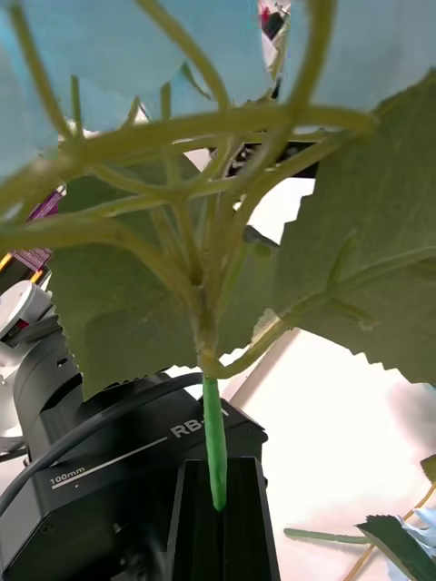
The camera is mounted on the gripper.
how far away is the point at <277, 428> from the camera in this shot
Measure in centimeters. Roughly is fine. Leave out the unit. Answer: 47
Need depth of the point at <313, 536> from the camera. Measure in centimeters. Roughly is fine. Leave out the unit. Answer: 36
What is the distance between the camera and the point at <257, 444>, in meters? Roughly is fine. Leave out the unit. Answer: 0.17
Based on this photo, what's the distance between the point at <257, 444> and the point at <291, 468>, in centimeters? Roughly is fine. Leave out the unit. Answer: 30
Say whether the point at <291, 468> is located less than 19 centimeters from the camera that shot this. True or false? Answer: False
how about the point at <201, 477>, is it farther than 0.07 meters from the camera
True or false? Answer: True
